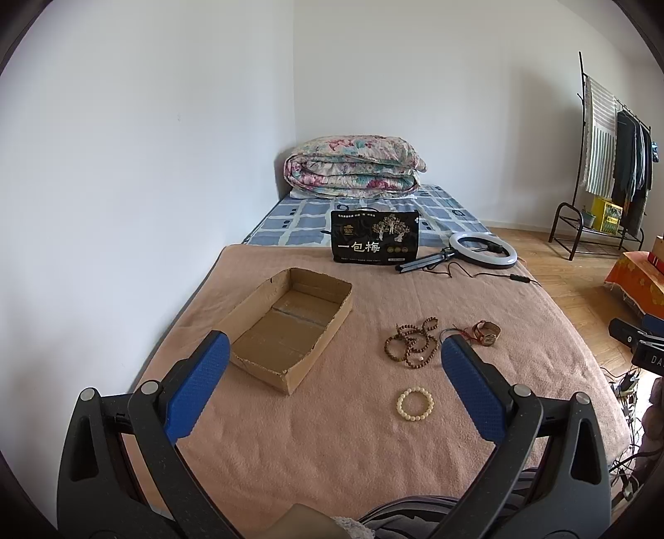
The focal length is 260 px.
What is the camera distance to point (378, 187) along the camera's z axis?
1.31 m

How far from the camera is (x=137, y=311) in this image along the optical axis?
1.282ft

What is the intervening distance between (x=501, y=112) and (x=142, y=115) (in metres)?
2.11

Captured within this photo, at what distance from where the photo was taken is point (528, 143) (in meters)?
1.44

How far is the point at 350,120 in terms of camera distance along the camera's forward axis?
155.3 centimetres

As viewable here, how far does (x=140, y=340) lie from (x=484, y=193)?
7.127ft

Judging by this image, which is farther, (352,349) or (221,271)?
(221,271)

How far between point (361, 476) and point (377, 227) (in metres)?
0.57

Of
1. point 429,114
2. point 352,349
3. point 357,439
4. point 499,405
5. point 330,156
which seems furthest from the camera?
point 429,114

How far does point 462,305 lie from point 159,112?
81.6cm

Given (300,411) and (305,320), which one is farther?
(305,320)

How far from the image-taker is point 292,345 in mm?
452

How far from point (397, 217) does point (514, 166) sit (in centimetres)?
169.6

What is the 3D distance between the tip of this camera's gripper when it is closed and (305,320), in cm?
39.6

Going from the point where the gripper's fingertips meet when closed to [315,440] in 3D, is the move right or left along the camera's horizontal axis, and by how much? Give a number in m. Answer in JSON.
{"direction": "left", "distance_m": 0.025}

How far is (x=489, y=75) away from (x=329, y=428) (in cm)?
219.2

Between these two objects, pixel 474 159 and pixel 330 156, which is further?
pixel 474 159

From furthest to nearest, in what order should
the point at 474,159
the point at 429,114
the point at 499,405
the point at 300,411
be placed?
1. the point at 474,159
2. the point at 429,114
3. the point at 300,411
4. the point at 499,405

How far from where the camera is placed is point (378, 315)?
0.53m

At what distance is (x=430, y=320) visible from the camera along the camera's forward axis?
1.660ft

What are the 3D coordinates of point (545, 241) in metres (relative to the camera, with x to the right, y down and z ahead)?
(1.795, -0.166, 1.606)

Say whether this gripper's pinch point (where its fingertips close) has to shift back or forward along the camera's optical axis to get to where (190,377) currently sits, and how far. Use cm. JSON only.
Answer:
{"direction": "back", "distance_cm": 5.4}

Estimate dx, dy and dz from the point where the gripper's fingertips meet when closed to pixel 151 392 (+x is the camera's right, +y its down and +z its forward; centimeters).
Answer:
(-6.3, 1.1, -6.7)

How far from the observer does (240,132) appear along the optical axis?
0.81 m

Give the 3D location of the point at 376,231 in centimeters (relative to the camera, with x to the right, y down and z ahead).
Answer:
(11.5, -8.0, 67.4)

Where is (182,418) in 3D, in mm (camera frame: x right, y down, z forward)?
(-53, 55, 65)

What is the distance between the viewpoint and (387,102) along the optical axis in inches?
57.74
